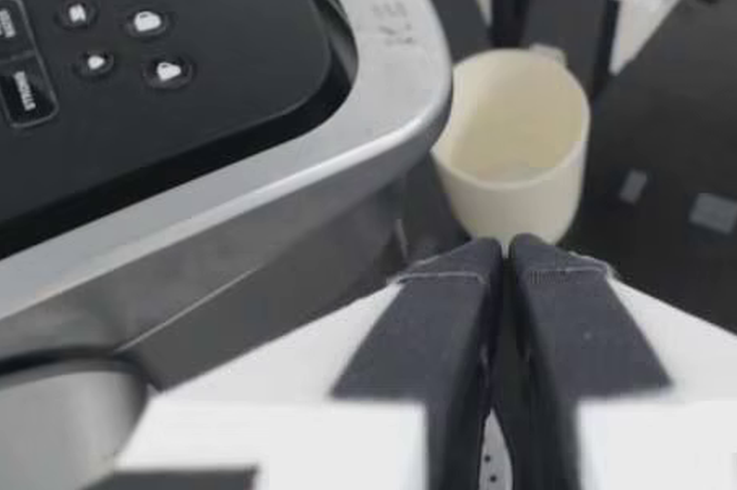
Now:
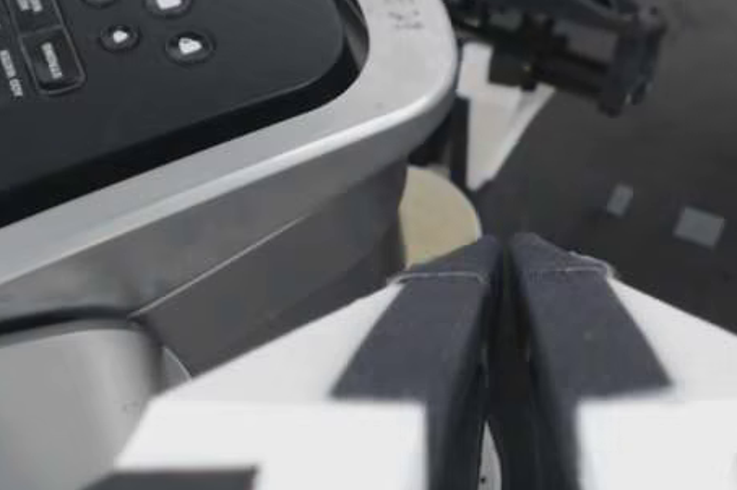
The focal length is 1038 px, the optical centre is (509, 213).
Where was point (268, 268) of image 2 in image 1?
[258, 296]
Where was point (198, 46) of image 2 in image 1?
[178, 71]
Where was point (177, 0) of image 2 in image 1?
[157, 22]
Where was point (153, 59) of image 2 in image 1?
[130, 86]
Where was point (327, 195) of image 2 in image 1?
[316, 223]
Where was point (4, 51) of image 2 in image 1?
out of view
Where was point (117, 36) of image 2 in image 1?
[93, 62]
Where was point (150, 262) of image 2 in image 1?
[131, 299]
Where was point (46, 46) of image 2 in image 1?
[18, 74]
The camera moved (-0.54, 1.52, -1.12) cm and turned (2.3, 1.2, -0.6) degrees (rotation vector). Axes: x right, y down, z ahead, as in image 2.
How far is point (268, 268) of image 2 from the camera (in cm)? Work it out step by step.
Same point in image 1: (258, 296)
Lens distortion: small
With the camera's turn undone = (258, 296) rotated by (-2.3, -1.2, 0.6) degrees = (233, 336)
Parallax in y = 336 - 268 = 68 px
Pixels from centre = 336 - 213 = 123 px
Depth = (focal length * move down - pixels from centre * move ahead) / parallax = (1038 * 1.52 - 123 * (-1.12)) / 68 = (1577.76 - (-137.76)) / 68 = 1715.52 / 68 = 25.2 cm
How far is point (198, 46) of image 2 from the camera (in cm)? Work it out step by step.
Same point in image 1: (178, 71)
Lens distortion: small
With the camera's turn undone = (178, 71) rotated by (-2.3, -1.2, 0.6) degrees = (157, 109)
Parallax in y = 109 - 46 = 63 px
Pixels from centre = 109 - 213 = -104 px
Depth = (focal length * move down - pixels from centre * move ahead) / parallax = (1038 * 1.52 - (-104) * (-1.12)) / 63 = (1577.76 - 116.48) / 63 = 1461.28 / 63 = 23.2 cm
